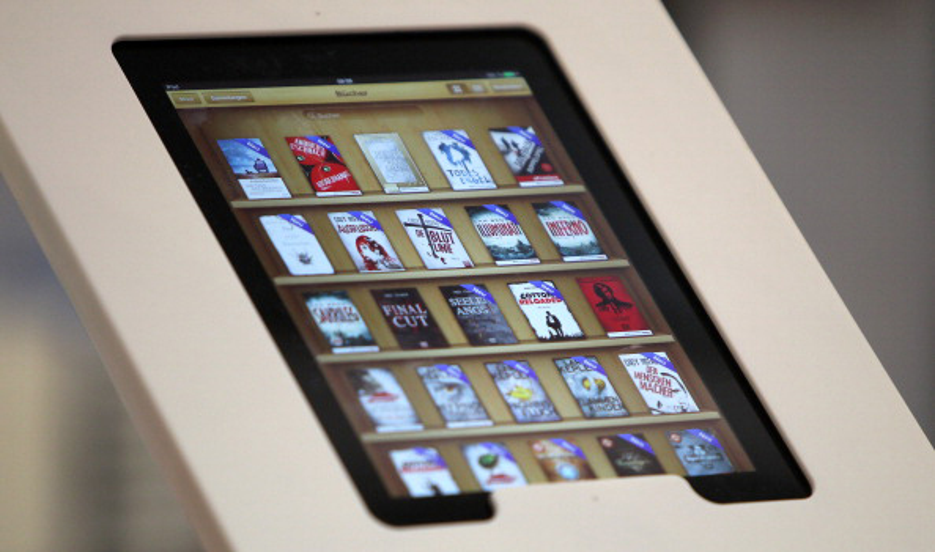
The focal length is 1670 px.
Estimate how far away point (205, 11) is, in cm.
58.0
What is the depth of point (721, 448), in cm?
56.5
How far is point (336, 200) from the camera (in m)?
0.57
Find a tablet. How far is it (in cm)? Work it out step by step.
Pixel: (454, 266)
Endpoints: (118, 44), (803, 497)
Span in pixels = √((803 - 118)² + (497 - 44)²) = 821 px
Physical span ≈ 28.0 cm
Distance = focal length · physical span / span in pixels = 1670 · 28.0 / 821 = 57.0 cm
